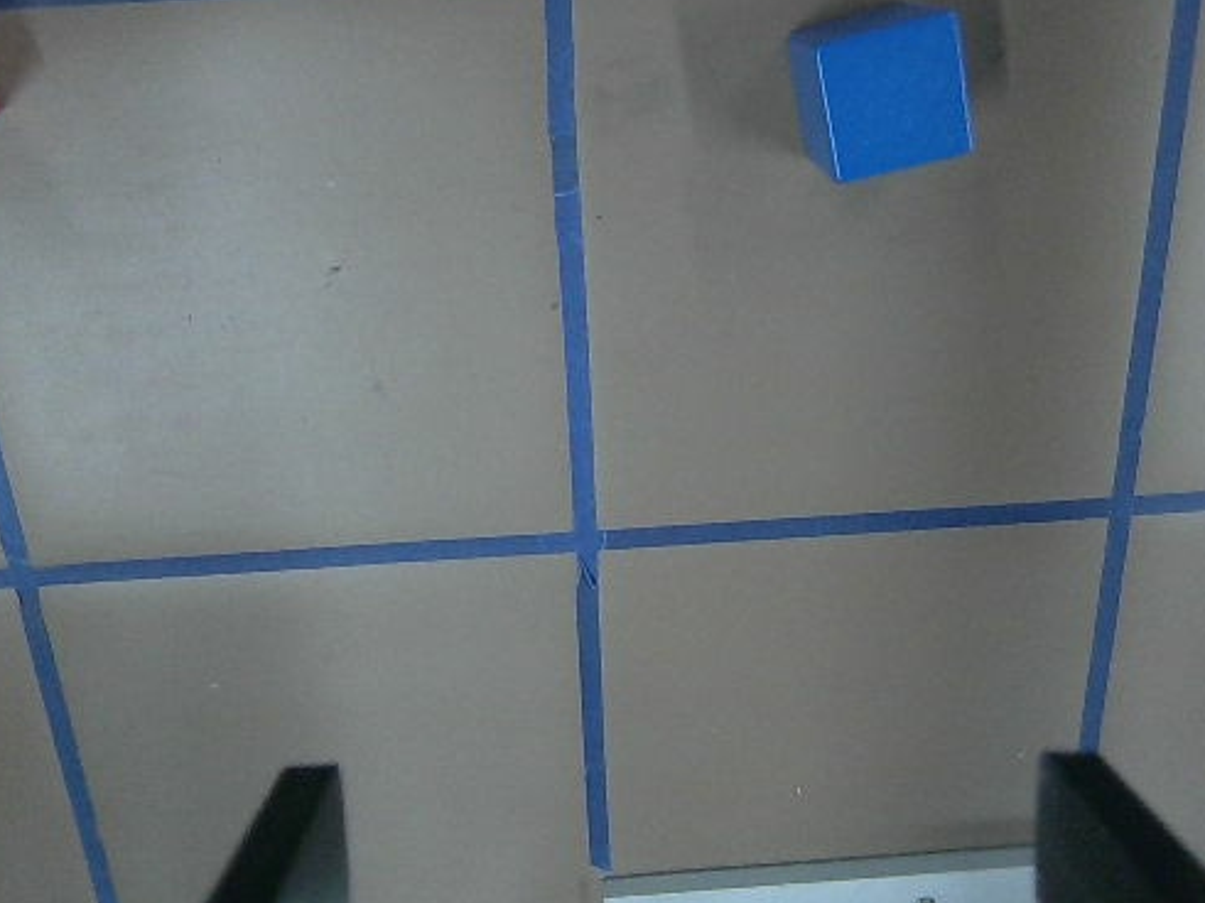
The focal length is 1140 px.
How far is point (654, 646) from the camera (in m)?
0.521
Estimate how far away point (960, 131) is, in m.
0.392
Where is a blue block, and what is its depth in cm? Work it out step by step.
Location: (879, 77)
Endpoints: (870, 12), (895, 169)
Apparent span = √((895 - 870)² + (169 - 12)²) = 159 px
Actual span ≈ 5.6 cm
Distance from the camera = focal length × actual span / apparent span = 1140 × 5.6 / 159 = 40.2 cm
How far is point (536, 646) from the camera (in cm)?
51.9
